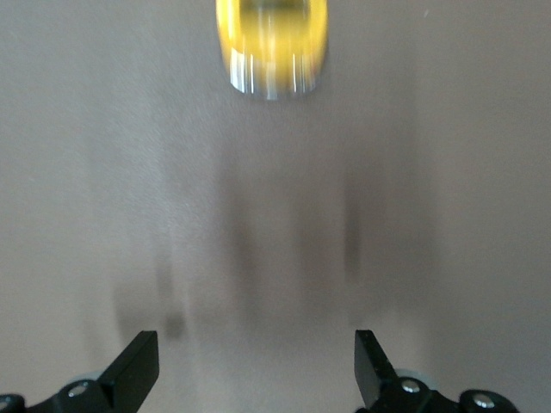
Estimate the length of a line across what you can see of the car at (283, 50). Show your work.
Real size ≈ 4.8 cm
Edges: (220, 50), (327, 50)
Apparent size = 327 − 220 = 107 px
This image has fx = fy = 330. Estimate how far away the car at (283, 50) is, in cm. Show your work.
Depth = focal length × real size / apparent size = 330 × 4.8 / 107 = 14.8 cm
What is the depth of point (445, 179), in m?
0.164
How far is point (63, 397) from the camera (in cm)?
10.0
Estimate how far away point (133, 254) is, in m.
0.153
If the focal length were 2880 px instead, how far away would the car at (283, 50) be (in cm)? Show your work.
Depth = focal length × real size / apparent size = 2880 × 4.8 / 107 = 129.2 cm
